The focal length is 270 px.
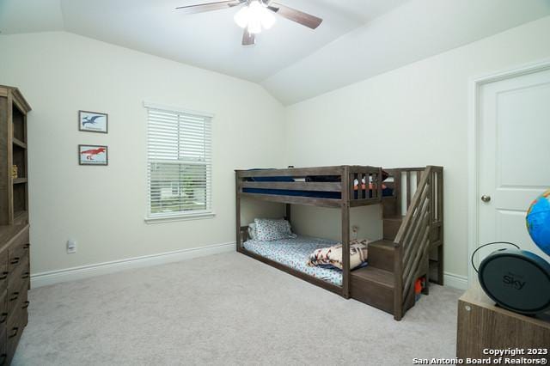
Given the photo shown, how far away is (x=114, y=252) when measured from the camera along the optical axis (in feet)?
9.94

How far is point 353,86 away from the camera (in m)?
3.42

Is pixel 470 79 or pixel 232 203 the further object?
pixel 232 203

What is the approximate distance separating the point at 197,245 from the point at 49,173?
1.78 metres

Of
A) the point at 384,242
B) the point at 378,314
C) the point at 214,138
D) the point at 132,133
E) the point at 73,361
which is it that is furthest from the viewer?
the point at 214,138

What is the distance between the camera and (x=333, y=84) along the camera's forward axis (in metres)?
3.57

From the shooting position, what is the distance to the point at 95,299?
7.69ft

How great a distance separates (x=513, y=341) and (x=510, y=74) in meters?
2.22

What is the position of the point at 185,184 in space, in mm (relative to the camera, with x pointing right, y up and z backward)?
(-1181, -17, -3549)

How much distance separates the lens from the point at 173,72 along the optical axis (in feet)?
11.2

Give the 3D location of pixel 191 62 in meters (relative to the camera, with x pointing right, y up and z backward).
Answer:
(-1.06, 1.53, -3.43)

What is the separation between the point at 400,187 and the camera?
291 cm

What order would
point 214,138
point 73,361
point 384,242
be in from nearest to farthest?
point 73,361 < point 384,242 < point 214,138

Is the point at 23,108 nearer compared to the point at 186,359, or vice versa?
the point at 186,359

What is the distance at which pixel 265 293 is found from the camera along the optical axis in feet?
8.08

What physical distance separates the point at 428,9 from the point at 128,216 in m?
3.62

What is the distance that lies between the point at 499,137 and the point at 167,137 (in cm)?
347

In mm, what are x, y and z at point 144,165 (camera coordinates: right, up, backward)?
(-1551, 210, -3217)

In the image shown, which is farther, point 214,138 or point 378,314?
point 214,138

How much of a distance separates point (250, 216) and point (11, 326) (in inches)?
111

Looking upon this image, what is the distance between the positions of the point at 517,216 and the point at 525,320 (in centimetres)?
177

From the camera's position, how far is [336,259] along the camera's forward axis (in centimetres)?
254

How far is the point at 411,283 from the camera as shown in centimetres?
212
